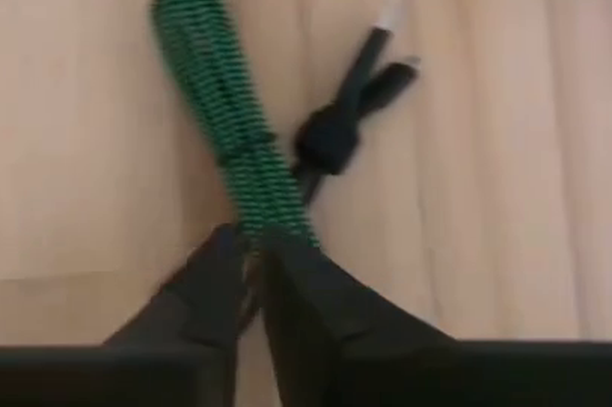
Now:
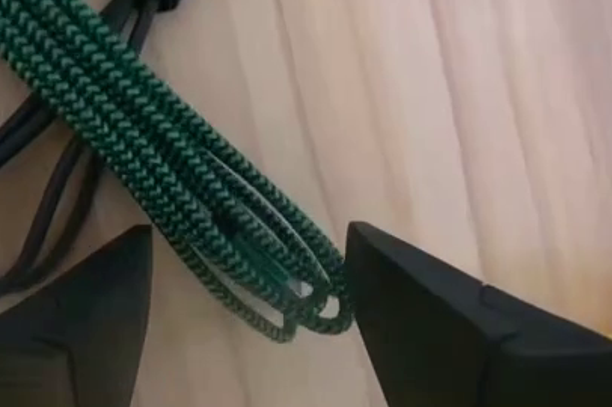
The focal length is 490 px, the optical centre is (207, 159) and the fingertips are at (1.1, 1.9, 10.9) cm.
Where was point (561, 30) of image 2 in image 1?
out of view
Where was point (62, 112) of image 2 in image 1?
[252, 241]
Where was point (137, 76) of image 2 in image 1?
[300, 224]
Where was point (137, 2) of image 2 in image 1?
[314, 168]
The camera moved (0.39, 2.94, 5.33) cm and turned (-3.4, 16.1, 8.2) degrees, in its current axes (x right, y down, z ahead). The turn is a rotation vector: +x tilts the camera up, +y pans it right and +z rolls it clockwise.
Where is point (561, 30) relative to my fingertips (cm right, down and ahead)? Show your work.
Same point in image 1: out of view, so can't triangulate
Estimated depth ≈ 17.4 cm
Right of the camera ≈ 12.8 cm
Down from the camera ≈ -4.6 cm
Offset = (right, down, depth) - fingertips = (12.8, -4.6, 17.4) - (1.1, 1.9, 10.9) = (11.7, -6.5, 6.5) cm
Would closing now pinch that exact spot? no
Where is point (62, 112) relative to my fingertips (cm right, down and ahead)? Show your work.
Same point in image 1: (252, 241)
Lens distortion: small
With the camera's turn undone = (252, 241) rotated by (3.4, -16.1, -8.2) degrees = (123, 215)
Parallax in y = 215 - 112 = 103 px
Pixels from centre = 215 - 159 = 56 px
Depth = (focal length × move down - pixels from centre × move ahead) / parallax = (490 × 2.94 - 56 × 5.33) / 103 = (1440.6 - 298.48) / 103 = 1142.12 / 103 = 11.1 cm
Right of the camera = (x - centre x) × depth / focal length = (62 - 207) × 11.1 / 490 = -3.3 cm
Down from the camera = (y - centre y) × depth / focal length = (112 - 159) × 11.1 / 490 = -1.1 cm
Offset = (right, down, depth) - fingertips = (-3.3, -1.1, 11.1) - (1.1, 1.9, 10.9) = (-4.4, -3.0, 0.2) cm
Would closing now pinch that exact spot? no
